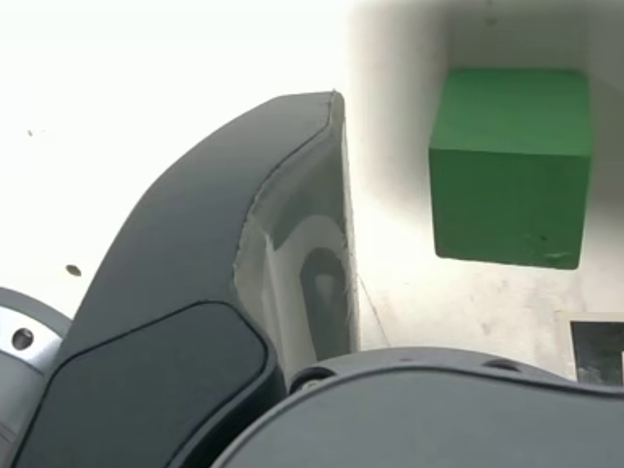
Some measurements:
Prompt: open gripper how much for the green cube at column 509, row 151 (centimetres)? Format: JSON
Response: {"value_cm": 3.9}

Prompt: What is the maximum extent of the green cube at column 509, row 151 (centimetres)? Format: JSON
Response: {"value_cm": 5.5}

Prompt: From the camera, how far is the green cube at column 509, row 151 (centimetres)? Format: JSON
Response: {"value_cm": 15.6}

